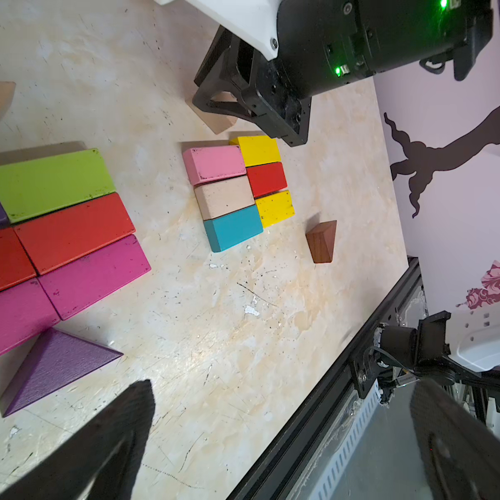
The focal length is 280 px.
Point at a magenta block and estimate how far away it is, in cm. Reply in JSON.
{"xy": [86, 280], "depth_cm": 17.9}
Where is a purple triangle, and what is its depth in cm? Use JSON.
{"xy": [63, 356], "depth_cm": 15.6}
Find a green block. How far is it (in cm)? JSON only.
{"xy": [36, 186], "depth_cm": 16.5}
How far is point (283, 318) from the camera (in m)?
0.338
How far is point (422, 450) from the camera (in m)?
0.088
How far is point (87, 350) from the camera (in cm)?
16.4
